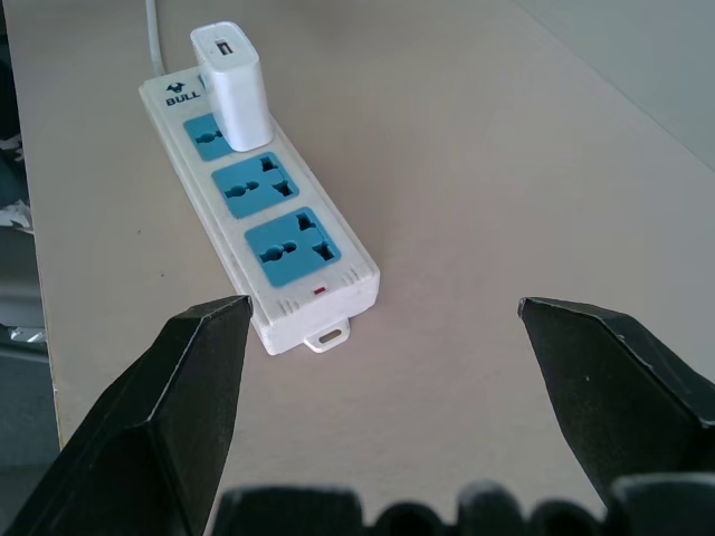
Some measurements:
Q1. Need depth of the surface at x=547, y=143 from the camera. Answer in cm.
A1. The depth is 29.1 centimetres.

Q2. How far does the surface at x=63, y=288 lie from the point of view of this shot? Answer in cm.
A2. Maybe 22.3 centimetres.

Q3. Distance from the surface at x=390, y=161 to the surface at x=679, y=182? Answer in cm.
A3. My estimate is 18.5 centimetres.

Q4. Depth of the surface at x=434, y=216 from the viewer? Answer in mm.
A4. 257 millimetres, roughly.

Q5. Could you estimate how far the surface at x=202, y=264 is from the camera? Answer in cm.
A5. About 23.3 centimetres from the camera.

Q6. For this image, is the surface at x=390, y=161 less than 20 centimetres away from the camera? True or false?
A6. false

